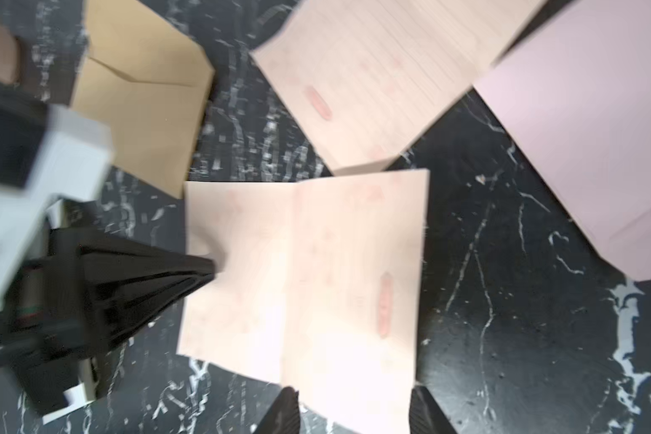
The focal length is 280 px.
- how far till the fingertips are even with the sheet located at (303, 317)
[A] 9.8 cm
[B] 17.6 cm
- A
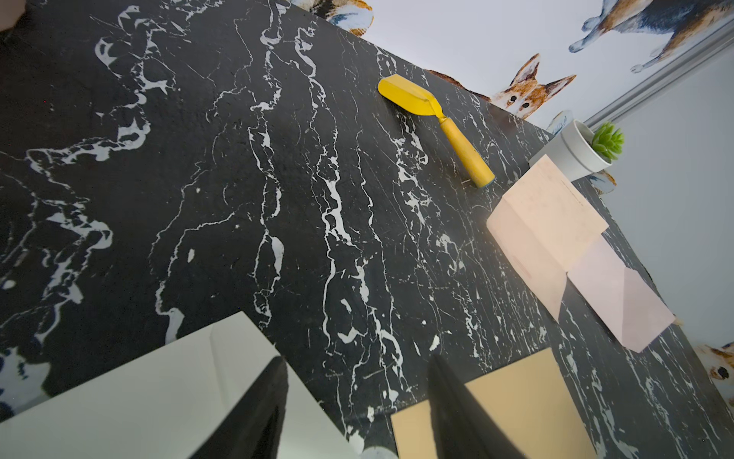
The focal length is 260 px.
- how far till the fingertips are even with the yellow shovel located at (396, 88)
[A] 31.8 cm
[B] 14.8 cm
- A
